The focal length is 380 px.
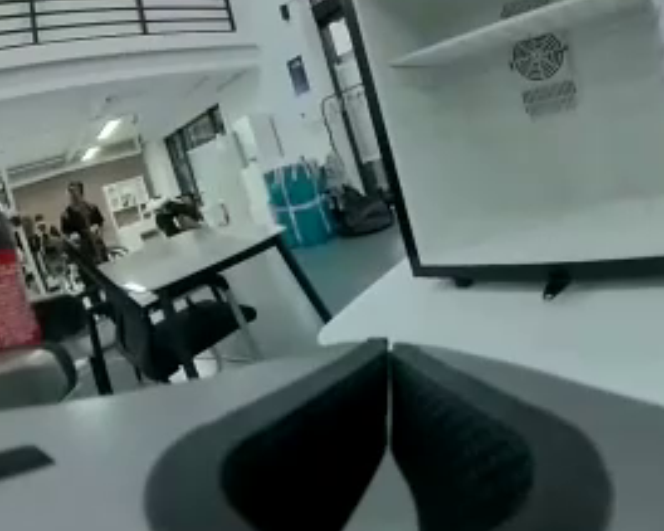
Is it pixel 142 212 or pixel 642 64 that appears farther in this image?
pixel 142 212

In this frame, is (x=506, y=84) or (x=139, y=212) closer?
(x=506, y=84)

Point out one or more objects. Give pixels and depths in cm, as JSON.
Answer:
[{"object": "fridge", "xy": [554, 86], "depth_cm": 48.0}]

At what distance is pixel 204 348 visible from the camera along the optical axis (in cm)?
149.8

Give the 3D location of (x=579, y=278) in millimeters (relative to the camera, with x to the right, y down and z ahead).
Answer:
(299, 29, 411)

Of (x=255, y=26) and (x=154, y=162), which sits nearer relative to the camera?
(x=255, y=26)

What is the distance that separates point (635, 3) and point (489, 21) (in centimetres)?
23.0

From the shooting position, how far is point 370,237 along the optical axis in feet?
12.336

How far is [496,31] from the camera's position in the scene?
38.2 cm

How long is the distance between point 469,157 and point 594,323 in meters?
0.377

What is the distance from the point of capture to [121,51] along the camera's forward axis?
3.658m

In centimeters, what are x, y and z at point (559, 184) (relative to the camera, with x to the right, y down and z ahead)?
(37.6, -12.0, 54.8)

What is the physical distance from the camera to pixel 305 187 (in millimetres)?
3999

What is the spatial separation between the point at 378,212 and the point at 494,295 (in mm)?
3463

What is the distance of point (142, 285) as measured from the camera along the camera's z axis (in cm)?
140.0

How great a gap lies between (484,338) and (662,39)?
403mm

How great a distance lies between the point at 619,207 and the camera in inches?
18.58

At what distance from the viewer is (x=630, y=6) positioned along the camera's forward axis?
32.9cm
